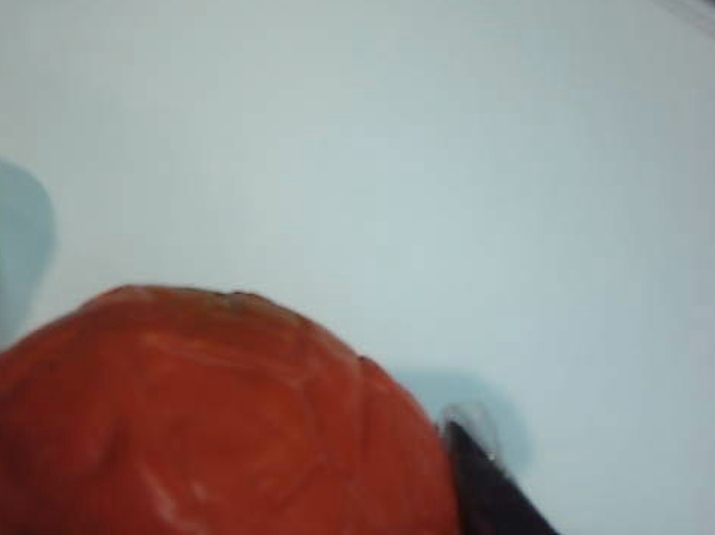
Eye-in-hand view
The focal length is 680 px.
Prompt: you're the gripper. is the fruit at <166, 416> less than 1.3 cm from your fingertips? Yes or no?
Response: No.

